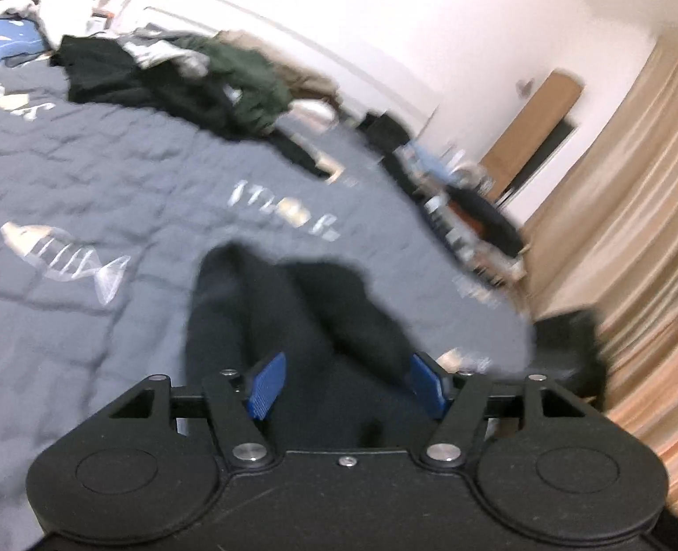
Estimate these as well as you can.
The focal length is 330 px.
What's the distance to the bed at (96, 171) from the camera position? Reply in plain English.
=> It's 301 millimetres away.
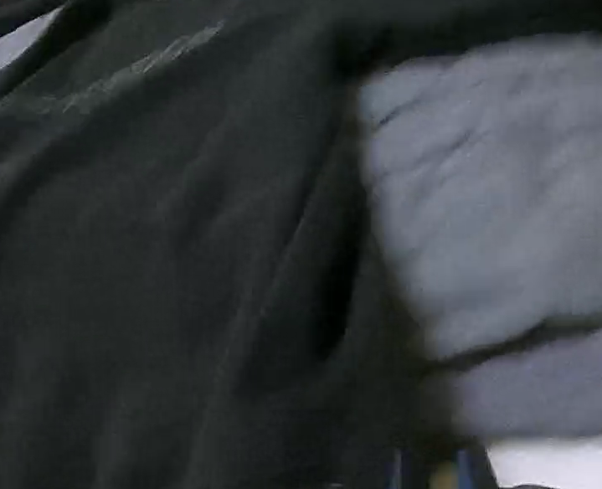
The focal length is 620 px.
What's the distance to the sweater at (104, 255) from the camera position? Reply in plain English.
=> It's 340 millimetres away.
